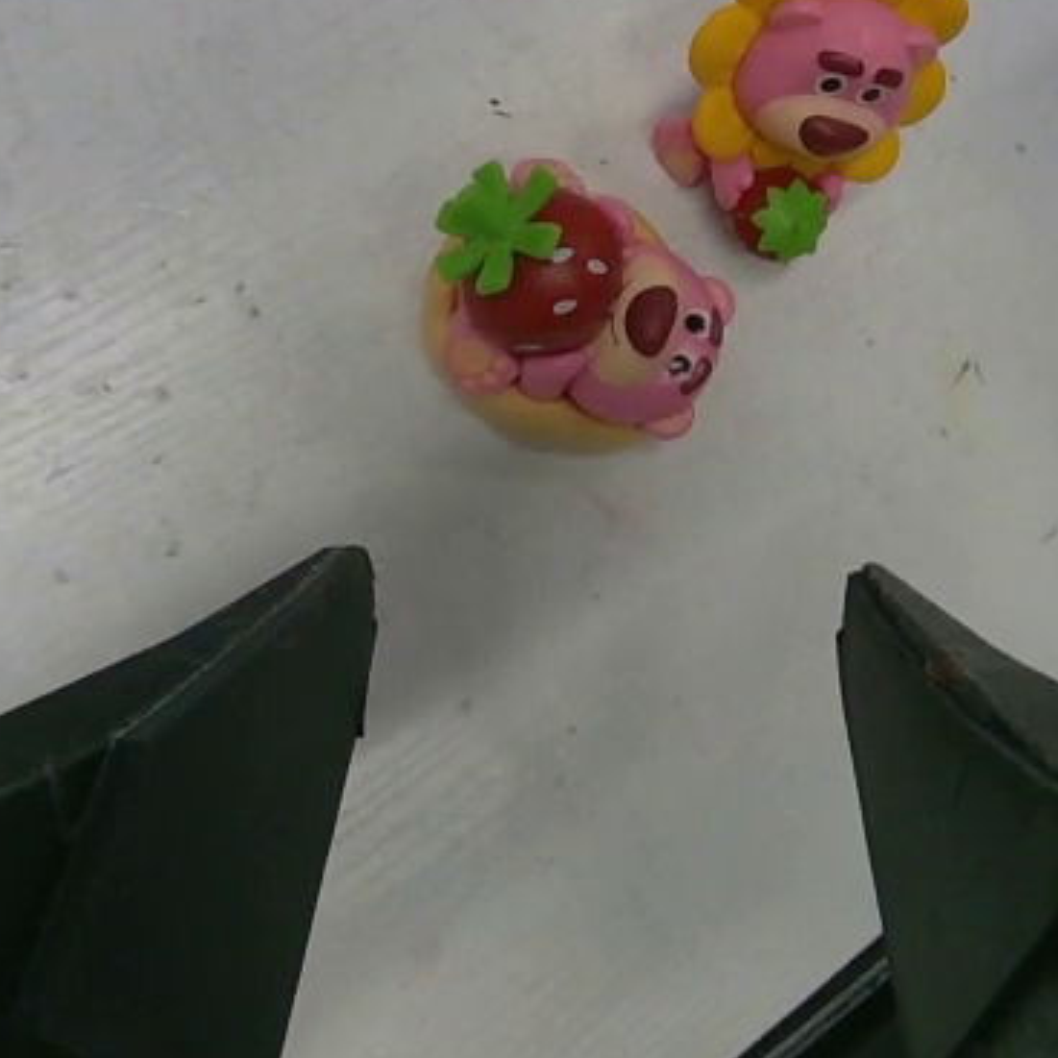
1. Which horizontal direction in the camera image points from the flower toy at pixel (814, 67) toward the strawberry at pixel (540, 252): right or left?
left
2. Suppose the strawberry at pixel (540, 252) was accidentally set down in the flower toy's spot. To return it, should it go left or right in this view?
left
